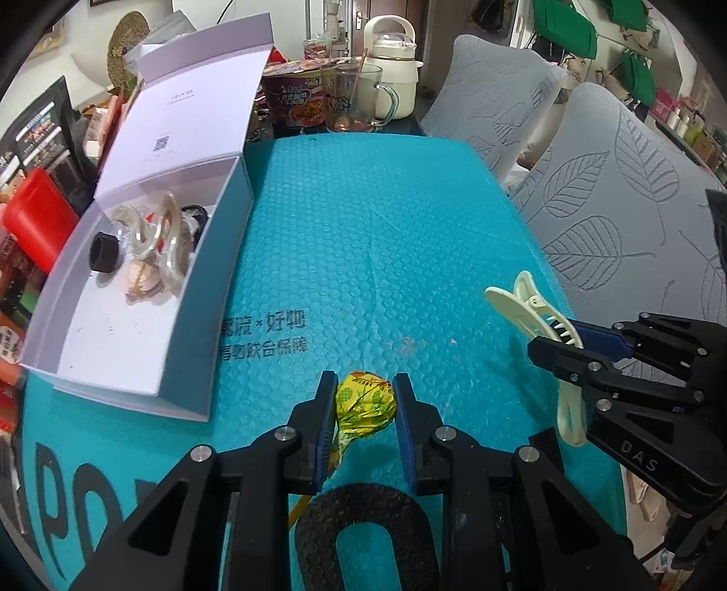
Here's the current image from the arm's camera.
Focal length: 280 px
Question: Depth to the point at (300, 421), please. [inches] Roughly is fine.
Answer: 3 inches

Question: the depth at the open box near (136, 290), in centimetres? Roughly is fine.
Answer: 19 centimetres

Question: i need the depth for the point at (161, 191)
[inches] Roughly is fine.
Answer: 9 inches

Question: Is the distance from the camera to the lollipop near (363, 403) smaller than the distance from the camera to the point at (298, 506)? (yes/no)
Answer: yes

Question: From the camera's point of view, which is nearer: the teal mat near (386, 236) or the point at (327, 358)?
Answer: the point at (327, 358)

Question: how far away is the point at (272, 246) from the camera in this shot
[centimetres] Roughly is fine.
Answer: 23 centimetres

